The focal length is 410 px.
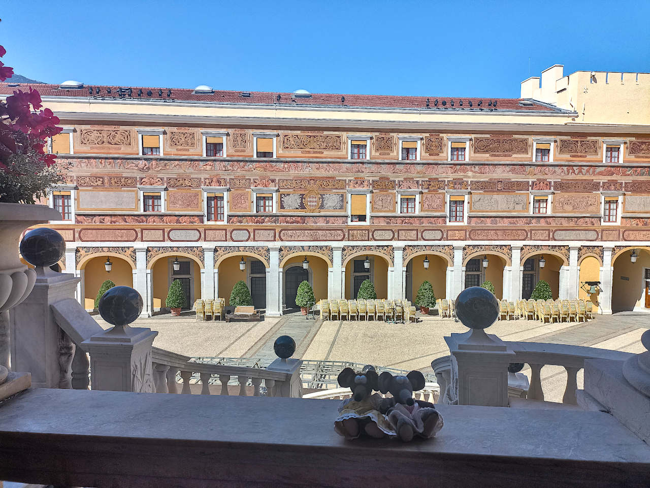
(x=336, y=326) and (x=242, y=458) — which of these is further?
(x=336, y=326)

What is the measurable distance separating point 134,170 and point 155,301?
5.87 meters

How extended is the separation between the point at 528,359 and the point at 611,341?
13688 mm

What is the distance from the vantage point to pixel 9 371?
1821mm

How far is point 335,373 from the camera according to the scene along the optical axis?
379 inches

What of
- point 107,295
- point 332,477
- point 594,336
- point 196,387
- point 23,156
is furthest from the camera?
point 594,336

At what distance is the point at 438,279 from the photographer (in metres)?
19.6

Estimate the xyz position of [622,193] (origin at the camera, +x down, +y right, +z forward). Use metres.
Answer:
(-2.23, 13.23, 18.05)

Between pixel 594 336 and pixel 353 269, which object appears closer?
pixel 594 336

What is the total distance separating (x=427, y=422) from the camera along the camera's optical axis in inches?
51.9

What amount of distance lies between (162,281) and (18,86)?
11.1 meters

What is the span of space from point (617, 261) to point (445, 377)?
21.8 m

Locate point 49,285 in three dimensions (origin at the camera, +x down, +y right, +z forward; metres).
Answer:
(0.30, -1.98, 2.92)

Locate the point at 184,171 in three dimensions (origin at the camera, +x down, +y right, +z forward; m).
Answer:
(-3.03, -5.87, 16.98)

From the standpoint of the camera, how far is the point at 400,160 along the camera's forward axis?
17.7m

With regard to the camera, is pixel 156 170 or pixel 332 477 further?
pixel 156 170

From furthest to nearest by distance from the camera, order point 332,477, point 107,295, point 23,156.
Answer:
point 107,295
point 23,156
point 332,477

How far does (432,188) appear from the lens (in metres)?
17.8

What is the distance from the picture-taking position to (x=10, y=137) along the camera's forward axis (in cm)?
167

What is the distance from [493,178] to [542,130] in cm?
297

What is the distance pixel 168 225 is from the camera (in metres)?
17.0

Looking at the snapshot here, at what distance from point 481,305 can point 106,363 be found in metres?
2.44

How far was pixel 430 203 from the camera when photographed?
17.8 m
